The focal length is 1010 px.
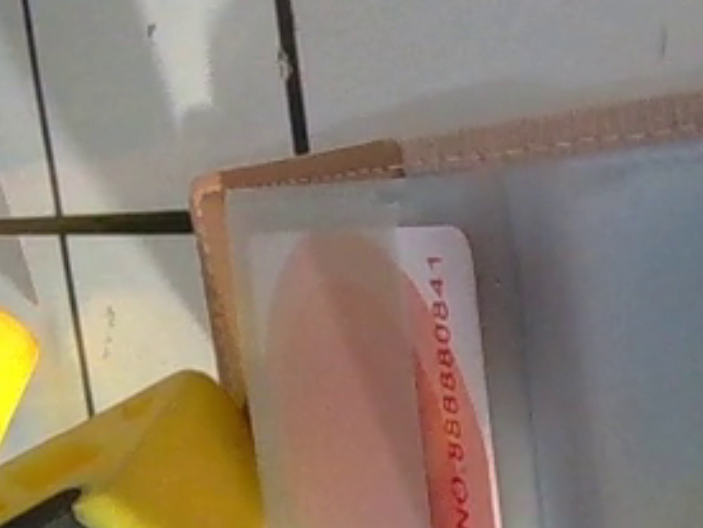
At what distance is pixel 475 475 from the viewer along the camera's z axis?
98 millimetres

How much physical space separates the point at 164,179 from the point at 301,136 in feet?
0.150

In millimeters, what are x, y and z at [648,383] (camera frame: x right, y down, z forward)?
(25, 10, 81)

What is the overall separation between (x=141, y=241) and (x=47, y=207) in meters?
0.049

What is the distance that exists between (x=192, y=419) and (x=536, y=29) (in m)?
0.075

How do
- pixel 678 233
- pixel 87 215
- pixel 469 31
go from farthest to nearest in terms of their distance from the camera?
pixel 87 215, pixel 469 31, pixel 678 233

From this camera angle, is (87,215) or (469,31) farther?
(87,215)

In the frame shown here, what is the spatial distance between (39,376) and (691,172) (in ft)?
0.676

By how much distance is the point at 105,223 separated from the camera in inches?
7.97

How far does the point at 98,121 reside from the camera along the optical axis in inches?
7.77

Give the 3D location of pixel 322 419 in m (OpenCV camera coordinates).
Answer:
(-0.003, 0.019, 0.121)

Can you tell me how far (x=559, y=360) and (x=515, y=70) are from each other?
0.103 feet

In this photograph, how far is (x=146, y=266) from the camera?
0.190 meters

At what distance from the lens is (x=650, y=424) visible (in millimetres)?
82

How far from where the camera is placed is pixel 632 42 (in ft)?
0.293

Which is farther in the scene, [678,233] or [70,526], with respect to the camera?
[70,526]

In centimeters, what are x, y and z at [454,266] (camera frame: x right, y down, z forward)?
(1.0, 0.0, 9.7)

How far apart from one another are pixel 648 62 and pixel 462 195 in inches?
0.85

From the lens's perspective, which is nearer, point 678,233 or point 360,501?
point 678,233

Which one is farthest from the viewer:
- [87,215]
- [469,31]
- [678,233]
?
[87,215]

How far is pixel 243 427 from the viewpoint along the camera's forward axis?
15.4 cm

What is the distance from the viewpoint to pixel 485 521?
3.85 inches

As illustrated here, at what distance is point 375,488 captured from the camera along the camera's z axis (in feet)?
0.369
